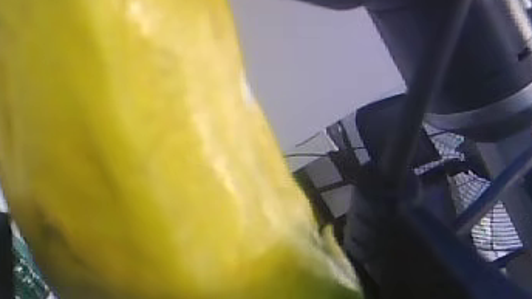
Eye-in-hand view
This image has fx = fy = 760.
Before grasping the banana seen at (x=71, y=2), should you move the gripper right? No.
